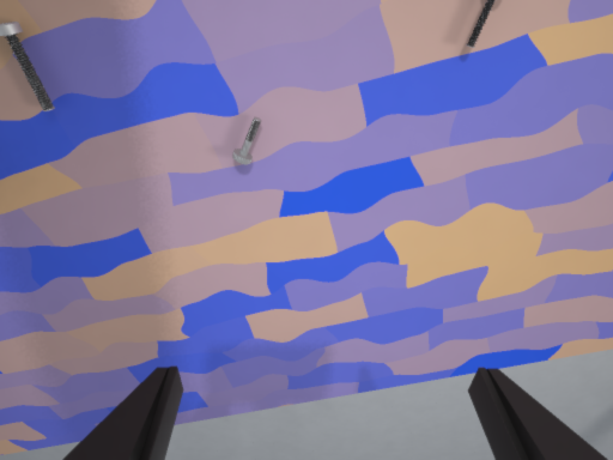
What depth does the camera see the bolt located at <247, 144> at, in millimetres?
178 millimetres.
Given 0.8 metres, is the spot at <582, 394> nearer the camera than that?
Nope.
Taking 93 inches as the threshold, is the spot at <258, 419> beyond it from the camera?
Nope.
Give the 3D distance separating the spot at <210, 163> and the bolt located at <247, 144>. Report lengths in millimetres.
25 millimetres.
